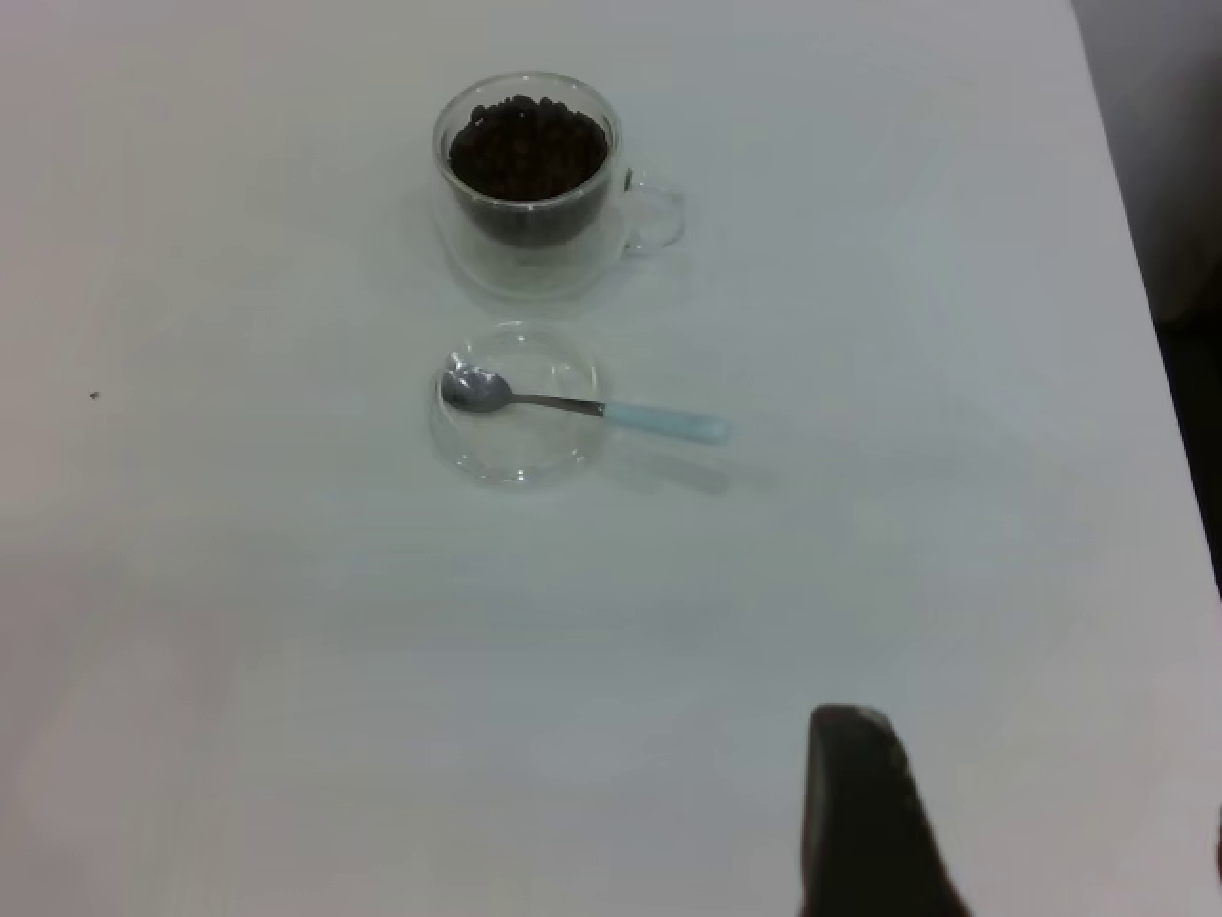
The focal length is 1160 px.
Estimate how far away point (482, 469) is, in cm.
53.3
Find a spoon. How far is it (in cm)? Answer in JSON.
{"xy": [472, 390], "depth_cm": 54.9}
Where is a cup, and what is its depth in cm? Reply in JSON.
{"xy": [527, 249], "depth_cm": 56.3}
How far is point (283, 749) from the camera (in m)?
0.469
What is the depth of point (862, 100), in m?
0.649
